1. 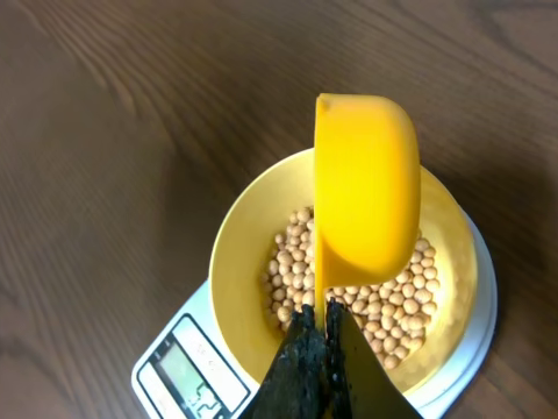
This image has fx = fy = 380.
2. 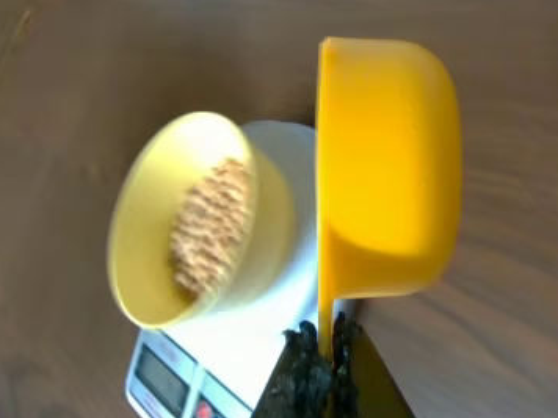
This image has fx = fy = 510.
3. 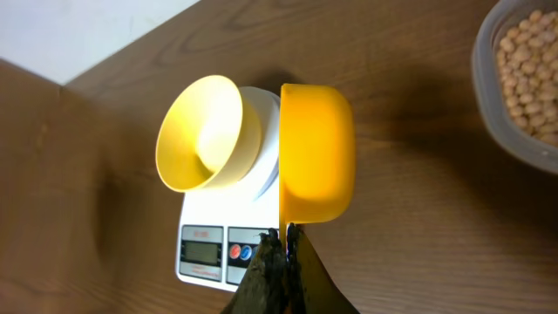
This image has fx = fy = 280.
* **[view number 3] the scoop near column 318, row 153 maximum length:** 2.0in.
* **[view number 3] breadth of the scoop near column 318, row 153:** 1.1in.
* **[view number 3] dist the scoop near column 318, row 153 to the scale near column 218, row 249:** 9.2in.
